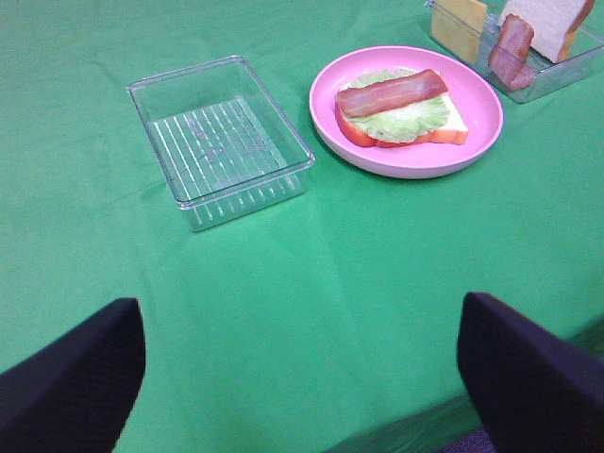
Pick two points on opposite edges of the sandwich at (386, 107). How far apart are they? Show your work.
Real size ≈ 13.3 cm
Edge pixels: (335, 110), (454, 105)
Apparent size = √((454 − 335)² + (110 − 105)²) = 119 px
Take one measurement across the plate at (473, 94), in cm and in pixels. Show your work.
Real size ≈ 20.8 cm
Edge pixels: (310, 111), (502, 111)
Apparent size = 502 − 310 = 192 px
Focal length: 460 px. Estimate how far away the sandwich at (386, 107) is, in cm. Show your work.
Depth = focal length × real size / apparent size = 460 × 13.3 / 119 = 51.4 cm
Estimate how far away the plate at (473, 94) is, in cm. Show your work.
Depth = focal length × real size / apparent size = 460 × 20.8 / 192 = 49.8 cm
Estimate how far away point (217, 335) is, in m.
0.375
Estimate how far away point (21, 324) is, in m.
0.379
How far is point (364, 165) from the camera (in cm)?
47.2
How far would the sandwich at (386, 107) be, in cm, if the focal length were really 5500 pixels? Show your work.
Depth = focal length × real size / apparent size = 5500 × 13.3 / 119 = 614.7 cm
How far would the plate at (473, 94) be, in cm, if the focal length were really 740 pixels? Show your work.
Depth = focal length × real size / apparent size = 740 × 20.8 / 192 = 80.2 cm
